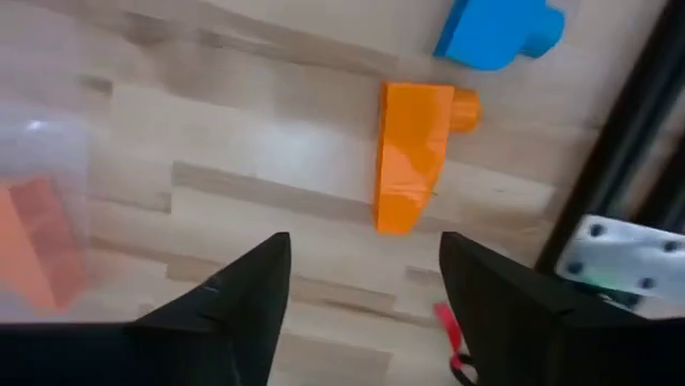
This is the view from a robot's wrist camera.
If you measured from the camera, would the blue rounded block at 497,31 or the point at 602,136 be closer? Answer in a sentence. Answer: The closer one is the blue rounded block at 497,31.
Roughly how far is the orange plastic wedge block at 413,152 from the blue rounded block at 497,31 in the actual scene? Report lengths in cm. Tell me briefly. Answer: roughly 8.0 cm
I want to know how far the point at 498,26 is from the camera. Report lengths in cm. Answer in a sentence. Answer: The depth is 18.9 cm.
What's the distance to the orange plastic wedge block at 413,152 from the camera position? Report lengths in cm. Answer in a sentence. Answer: I'd say 21.4 cm.
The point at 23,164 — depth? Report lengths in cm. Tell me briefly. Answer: 25.0 cm from the camera.
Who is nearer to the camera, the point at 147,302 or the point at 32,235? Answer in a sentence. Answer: The point at 32,235 is in front.
